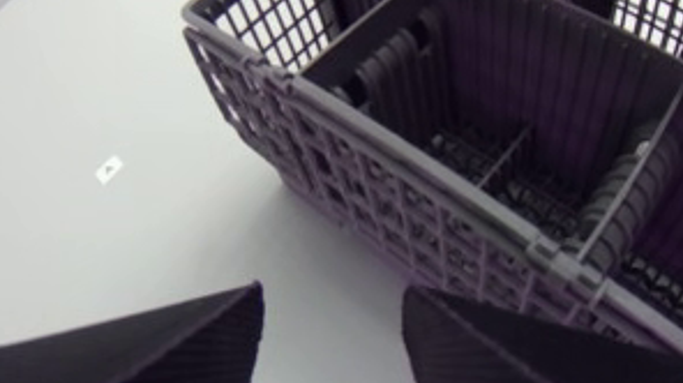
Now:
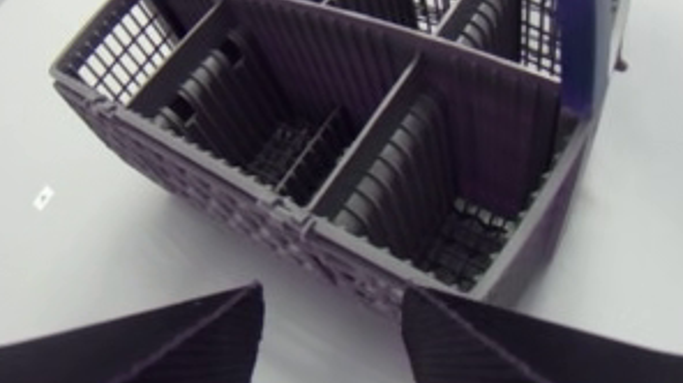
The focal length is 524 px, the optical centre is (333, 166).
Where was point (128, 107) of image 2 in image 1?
[303, 77]
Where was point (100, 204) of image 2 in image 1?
[188, 186]
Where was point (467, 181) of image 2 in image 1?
[655, 206]
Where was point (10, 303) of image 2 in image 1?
[59, 290]
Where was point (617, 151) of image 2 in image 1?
out of view
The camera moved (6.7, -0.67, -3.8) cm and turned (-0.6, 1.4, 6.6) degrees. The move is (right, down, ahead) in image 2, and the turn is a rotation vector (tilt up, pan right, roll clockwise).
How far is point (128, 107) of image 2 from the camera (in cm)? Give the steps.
Match in image 1: (303, 77)
Lens distortion: too large to triangulate
Estimated depth ≈ 20.5 cm
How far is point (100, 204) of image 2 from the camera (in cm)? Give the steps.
Match in image 1: (188, 186)
Lens distortion: too large to triangulate
Estimated depth ≈ 32.9 cm
